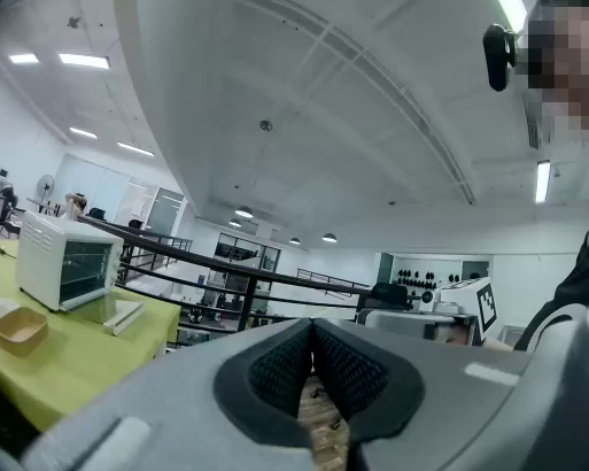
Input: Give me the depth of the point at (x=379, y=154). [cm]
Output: Around 294.0 cm.
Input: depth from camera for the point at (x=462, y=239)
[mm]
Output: Around 3498 mm.
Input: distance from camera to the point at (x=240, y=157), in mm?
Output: Around 3832 mm.
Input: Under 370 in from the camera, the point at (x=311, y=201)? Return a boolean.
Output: True
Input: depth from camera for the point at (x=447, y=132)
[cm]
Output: Around 184.3 cm.
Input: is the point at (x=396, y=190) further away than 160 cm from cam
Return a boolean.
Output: True
